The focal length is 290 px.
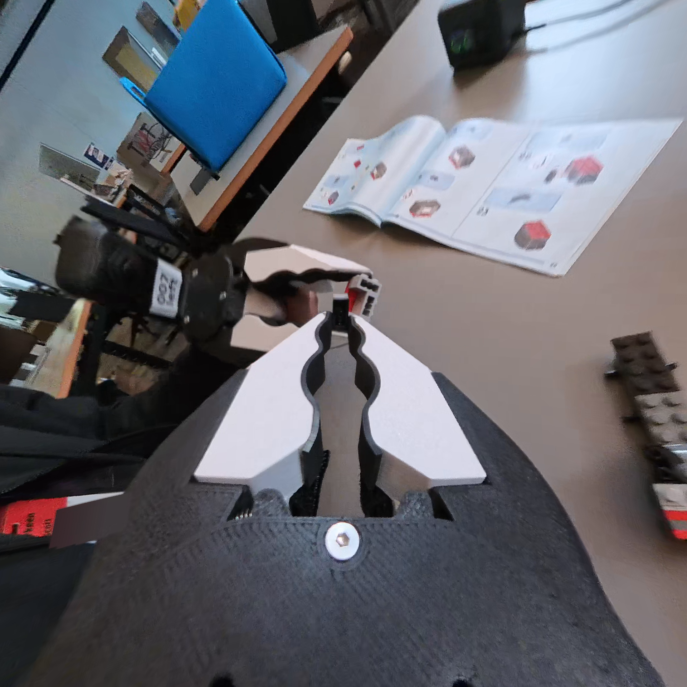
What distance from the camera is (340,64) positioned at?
3.099 feet

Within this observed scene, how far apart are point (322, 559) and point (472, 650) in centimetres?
2.4

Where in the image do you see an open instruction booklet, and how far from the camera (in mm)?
(490, 193), 255 mm

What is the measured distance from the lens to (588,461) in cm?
15.4

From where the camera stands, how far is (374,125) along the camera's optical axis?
0.427 m

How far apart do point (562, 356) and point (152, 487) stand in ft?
0.702

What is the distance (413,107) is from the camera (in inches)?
15.17

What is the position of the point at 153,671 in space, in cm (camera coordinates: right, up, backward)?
(-2.5, -4.3, -3.7)

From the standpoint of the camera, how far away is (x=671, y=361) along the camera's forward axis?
0.150 meters

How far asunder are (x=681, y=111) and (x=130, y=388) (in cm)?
293.8

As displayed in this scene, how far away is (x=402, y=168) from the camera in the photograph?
32.1 cm

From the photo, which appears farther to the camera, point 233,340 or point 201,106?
point 201,106

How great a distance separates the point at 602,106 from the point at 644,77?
0.029m

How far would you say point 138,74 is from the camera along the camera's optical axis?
466.2 cm

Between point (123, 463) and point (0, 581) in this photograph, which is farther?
point (123, 463)

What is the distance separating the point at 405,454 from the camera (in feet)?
0.229

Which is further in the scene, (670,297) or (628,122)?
(628,122)

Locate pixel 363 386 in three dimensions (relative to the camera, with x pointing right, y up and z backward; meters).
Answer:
(0.008, -0.016, -0.107)
